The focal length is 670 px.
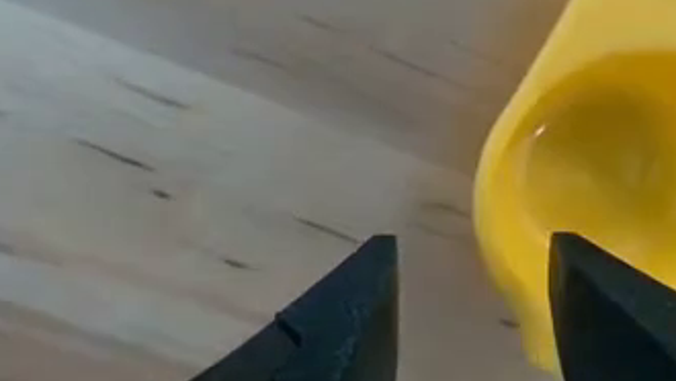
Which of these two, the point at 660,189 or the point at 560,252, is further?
the point at 660,189

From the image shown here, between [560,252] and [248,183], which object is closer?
[560,252]

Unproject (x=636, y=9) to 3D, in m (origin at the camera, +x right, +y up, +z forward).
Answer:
(0.047, 0.029, 0.099)

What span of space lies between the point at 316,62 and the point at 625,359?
76 millimetres

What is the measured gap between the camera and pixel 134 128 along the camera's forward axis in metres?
0.13

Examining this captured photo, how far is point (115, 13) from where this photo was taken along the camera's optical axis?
0.12m

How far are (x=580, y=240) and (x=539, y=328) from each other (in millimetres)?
22

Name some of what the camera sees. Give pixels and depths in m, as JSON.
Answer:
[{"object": "small yellow measuring cup", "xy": [652, 166], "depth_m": 0.122}]

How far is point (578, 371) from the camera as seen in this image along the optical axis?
9.0cm

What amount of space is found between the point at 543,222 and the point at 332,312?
0.212ft

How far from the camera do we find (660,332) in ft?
0.23

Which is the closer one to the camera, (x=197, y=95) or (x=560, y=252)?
(x=560, y=252)

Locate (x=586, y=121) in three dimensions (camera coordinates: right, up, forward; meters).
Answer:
(0.048, 0.013, 0.122)

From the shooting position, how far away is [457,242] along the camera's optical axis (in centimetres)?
13.6

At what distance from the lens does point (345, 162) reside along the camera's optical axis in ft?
0.43

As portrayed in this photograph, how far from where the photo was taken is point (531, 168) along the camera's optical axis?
4.93 inches

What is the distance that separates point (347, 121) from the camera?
0.420 feet

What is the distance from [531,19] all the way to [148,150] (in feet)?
0.25
